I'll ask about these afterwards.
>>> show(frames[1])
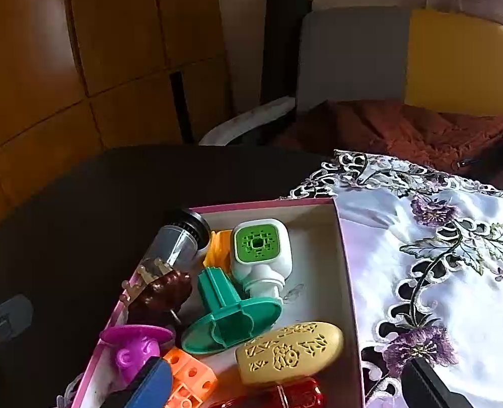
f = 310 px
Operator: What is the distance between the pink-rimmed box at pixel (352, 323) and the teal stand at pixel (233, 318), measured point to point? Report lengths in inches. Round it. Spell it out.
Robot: Three inches.
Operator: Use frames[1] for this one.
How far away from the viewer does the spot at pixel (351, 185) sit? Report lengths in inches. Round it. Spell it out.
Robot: Sixteen inches.
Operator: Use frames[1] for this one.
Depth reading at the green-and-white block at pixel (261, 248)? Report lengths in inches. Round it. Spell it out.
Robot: Ten inches.
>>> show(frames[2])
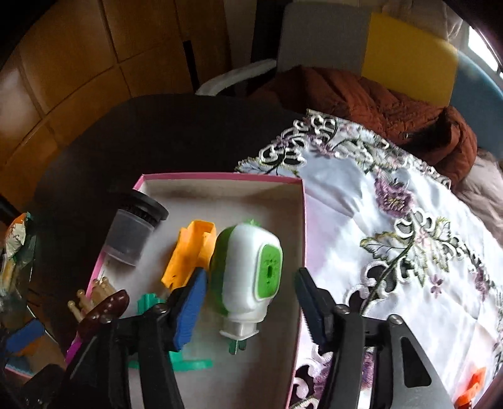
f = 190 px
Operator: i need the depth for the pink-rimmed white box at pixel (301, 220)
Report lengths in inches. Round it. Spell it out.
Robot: Six inches.
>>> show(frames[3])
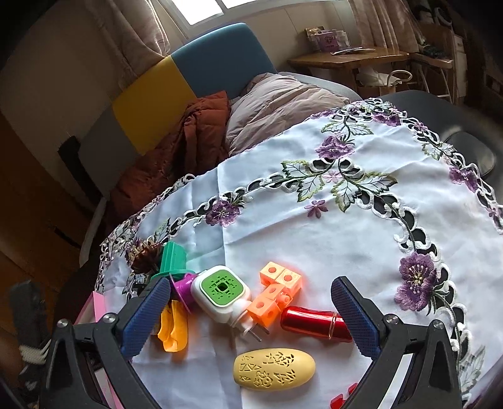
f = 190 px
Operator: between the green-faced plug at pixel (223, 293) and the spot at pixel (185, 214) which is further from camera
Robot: The spot at pixel (185, 214).
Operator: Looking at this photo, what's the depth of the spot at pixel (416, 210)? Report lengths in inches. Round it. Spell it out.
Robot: Six inches.
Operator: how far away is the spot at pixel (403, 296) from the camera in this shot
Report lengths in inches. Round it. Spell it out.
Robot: Five inches.
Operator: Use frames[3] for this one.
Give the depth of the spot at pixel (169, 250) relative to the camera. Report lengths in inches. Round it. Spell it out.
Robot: Ten inches.
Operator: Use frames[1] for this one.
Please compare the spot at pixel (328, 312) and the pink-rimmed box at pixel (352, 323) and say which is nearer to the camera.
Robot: The pink-rimmed box at pixel (352, 323).
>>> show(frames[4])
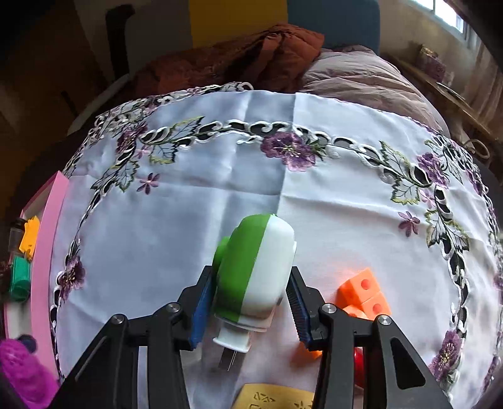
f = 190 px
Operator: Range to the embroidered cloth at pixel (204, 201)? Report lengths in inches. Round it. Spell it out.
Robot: Six inches.
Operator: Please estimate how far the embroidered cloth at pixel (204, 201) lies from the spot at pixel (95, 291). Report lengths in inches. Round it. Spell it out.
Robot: Five inches.
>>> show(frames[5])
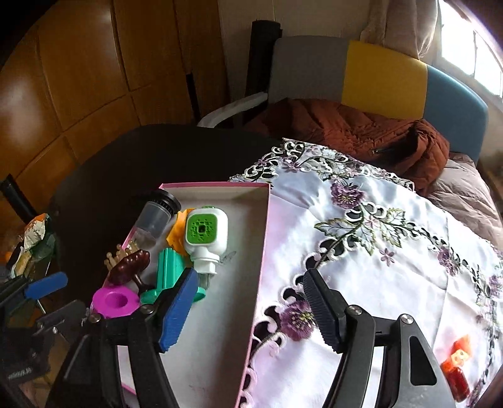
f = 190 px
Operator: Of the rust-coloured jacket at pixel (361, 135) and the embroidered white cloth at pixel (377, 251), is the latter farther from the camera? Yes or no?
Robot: No.
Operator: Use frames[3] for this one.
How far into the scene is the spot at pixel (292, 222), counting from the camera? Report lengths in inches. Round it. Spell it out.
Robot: Nine inches.
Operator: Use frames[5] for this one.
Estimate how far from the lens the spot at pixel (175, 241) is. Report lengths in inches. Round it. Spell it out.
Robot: Nine inches.
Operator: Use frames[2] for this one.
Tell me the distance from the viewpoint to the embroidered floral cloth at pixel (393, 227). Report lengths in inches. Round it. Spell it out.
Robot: Seven inches.
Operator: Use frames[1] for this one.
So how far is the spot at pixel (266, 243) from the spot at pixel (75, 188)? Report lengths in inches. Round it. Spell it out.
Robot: Twenty-two inches.
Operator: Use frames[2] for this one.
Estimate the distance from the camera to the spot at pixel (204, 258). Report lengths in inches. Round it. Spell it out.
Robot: Six inches.
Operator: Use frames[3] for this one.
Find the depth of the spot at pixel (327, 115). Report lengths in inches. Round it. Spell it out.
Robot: Thirteen inches.
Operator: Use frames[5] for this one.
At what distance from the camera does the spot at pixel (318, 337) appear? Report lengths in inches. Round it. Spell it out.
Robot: Six inches.
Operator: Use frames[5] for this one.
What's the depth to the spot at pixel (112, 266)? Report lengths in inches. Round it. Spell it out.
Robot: Seven inches.
